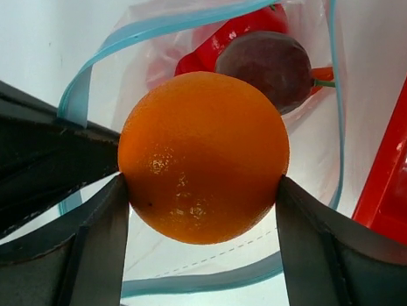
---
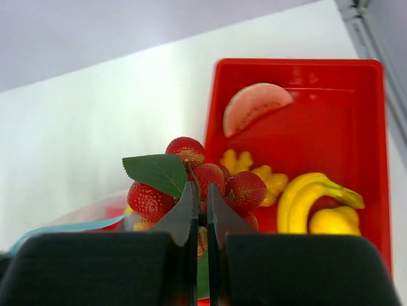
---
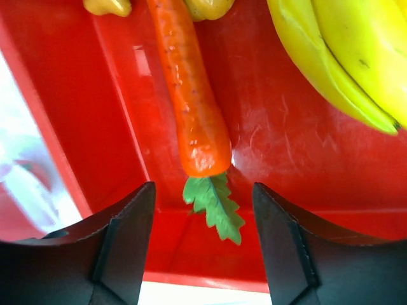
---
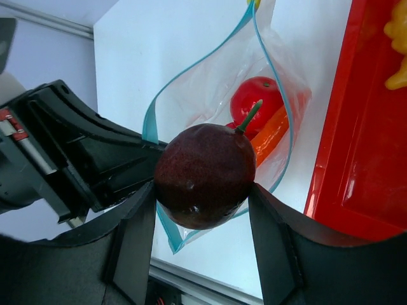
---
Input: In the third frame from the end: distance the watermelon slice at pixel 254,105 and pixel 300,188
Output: 18.3 cm.
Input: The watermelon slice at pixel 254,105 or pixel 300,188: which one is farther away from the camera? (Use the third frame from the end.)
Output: The watermelon slice at pixel 254,105.
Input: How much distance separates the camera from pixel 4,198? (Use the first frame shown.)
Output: 14.7 cm.
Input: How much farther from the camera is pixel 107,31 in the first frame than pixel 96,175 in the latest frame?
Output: 19.7 cm.
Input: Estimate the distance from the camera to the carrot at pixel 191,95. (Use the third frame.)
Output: 17.4 cm.
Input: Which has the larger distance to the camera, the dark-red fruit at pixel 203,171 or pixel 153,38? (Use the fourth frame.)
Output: Pixel 153,38.
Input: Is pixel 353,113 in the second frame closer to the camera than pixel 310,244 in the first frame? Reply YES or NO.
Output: NO.
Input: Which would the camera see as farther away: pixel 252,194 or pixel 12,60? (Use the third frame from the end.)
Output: Pixel 12,60.
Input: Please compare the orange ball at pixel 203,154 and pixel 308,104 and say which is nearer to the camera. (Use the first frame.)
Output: The orange ball at pixel 203,154.
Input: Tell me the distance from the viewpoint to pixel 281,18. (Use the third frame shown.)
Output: 11.5 cm.
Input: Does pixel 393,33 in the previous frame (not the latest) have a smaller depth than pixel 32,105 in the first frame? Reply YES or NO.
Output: YES.
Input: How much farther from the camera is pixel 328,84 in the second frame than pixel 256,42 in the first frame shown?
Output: 26.5 cm.
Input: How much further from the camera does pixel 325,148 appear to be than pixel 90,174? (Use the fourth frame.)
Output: 6.6 cm.
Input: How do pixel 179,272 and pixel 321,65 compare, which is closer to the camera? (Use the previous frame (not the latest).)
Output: Pixel 321,65.
